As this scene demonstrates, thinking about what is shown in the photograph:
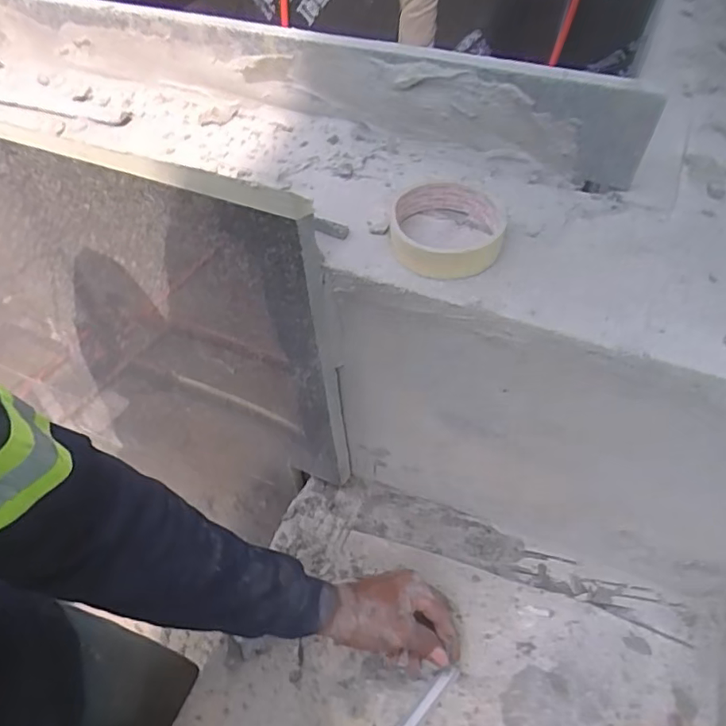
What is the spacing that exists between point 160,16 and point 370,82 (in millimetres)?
216

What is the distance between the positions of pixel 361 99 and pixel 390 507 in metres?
0.446

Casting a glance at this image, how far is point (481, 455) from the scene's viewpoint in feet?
1.619

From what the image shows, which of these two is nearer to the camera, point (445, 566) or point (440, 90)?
point (440, 90)

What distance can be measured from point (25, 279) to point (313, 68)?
38.3cm

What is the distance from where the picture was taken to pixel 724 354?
32.5cm

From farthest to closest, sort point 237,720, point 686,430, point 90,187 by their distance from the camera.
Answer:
point 237,720 → point 90,187 → point 686,430

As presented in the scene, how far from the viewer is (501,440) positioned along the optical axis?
46.0 cm

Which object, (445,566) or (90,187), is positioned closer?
(90,187)

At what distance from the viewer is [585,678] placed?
506 millimetres

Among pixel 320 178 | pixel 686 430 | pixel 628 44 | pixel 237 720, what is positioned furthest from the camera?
pixel 628 44

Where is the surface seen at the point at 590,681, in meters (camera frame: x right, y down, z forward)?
(0.220, 0.308, 0.506)

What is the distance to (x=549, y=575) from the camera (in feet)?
1.828

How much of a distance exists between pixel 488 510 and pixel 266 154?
431 millimetres

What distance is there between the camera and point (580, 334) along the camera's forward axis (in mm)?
340

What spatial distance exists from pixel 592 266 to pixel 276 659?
491mm

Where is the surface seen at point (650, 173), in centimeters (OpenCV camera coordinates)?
(24.2, -16.0, 44.1)

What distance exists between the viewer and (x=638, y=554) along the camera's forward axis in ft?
1.670

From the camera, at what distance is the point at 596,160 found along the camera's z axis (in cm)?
42.5

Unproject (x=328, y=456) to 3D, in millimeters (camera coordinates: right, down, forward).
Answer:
(-38, 103, 580)

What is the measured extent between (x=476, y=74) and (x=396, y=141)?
3.55 inches

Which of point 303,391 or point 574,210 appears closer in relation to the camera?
point 574,210

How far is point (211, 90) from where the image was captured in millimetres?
528
